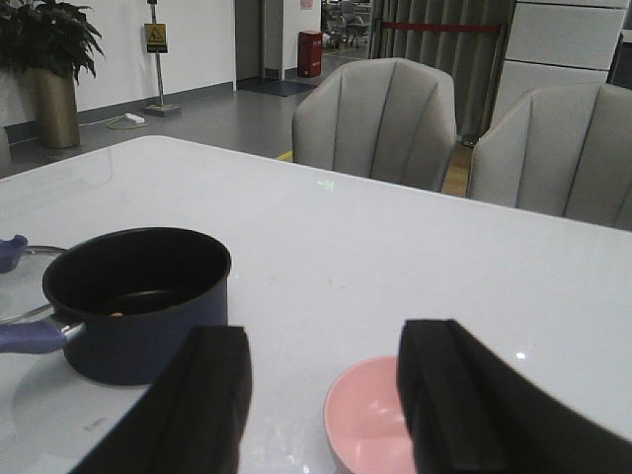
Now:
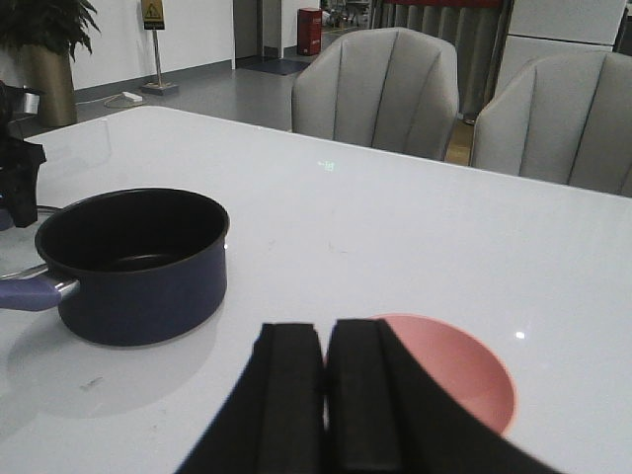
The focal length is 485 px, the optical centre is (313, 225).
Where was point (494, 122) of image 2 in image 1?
[491, 152]
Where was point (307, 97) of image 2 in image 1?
[307, 124]
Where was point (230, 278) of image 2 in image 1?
[231, 315]
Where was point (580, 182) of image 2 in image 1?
[577, 211]
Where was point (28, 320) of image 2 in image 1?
[33, 359]
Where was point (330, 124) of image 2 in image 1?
[330, 151]
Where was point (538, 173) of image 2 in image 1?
[535, 201]
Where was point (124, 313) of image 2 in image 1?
[128, 354]
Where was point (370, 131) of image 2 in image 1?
[370, 158]
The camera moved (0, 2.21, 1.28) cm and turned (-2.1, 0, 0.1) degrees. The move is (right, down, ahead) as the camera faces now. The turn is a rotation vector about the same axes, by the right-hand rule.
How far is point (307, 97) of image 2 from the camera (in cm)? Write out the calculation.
Match in image 1: (307, 124)
Lens distortion: small
With the camera's turn undone = (307, 124) rotated by (2.1, 0, -0.1) degrees = (307, 105)
Parallax in y = 105 - 97 = 8 px, too small to triangulate
Estimated depth ~ 138.7 cm
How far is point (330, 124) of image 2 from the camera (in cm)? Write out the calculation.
Match in image 1: (330, 151)
Lens distortion: small
With the camera's turn undone = (330, 151) rotated by (2.1, 0, -0.1) degrees = (330, 133)
Parallax in y = 133 - 124 = 9 px, too small to triangulate
Estimated depth ~ 143.5 cm
